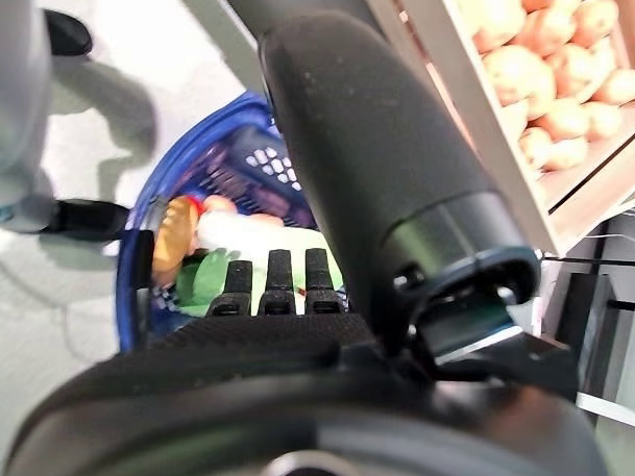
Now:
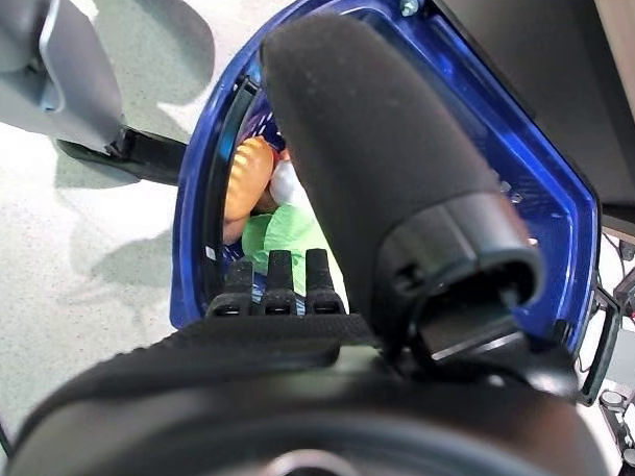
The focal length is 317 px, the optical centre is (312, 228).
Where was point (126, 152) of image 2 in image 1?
[60, 223]
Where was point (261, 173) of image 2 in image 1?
[187, 226]
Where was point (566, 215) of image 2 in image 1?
hidden
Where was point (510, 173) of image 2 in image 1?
hidden
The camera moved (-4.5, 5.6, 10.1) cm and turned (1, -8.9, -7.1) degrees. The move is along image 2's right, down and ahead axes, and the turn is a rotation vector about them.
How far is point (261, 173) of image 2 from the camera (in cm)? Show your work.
In image 1: (187, 226)
Lens distortion: small
Without the rotation = (187, 226) rotated by (-1, 8.9, 7.1) degrees = (242, 220)
Parallax in y = 220 - 173 = 47 px
Pixels from centre = 220 - 228 = -8 px
Depth = (focal length * move down - pixels from centre * move ahead) / parallax = (317 * 5.6 - (-8) * 10.1) / 47 = (1775.2 - (-80.8)) / 47 = 1856 / 47 = 39.5 cm
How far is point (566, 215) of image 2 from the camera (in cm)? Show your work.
In image 1: hidden, so can't triangulate
Depth: about 36.4 cm
